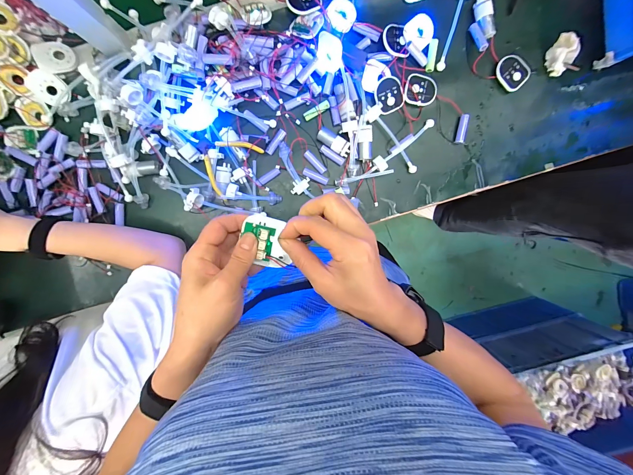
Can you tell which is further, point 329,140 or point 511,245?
point 511,245

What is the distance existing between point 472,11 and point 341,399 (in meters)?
0.667

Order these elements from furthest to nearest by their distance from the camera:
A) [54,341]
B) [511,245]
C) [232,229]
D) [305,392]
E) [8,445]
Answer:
[511,245] → [54,341] → [8,445] → [232,229] → [305,392]

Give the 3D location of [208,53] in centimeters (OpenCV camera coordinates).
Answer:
(-18.1, -30.9, 45.6)

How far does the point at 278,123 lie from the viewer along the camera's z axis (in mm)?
508

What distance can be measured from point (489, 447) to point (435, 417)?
0.028 m

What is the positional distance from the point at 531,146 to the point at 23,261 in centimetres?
101.5

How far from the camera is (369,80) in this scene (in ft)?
1.597

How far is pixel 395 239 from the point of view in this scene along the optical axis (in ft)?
4.593

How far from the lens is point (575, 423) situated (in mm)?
928

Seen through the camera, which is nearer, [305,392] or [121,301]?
[305,392]

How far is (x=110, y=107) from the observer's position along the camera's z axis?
0.457 metres

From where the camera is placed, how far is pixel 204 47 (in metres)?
0.453

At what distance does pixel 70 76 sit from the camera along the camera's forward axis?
48.8 centimetres

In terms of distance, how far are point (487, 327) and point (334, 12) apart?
1542mm

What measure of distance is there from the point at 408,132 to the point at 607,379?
1.202 metres

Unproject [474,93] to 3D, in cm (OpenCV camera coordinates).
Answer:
(30.5, -27.8, 52.4)

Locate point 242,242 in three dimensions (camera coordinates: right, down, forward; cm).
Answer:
(-6.8, 0.4, 24.8)

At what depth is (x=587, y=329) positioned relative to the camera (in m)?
1.114

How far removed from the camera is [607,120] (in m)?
0.547

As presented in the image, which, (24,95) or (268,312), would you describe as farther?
(24,95)

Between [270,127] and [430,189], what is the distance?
0.331 metres

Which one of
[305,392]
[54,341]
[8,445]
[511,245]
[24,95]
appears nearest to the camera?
[305,392]
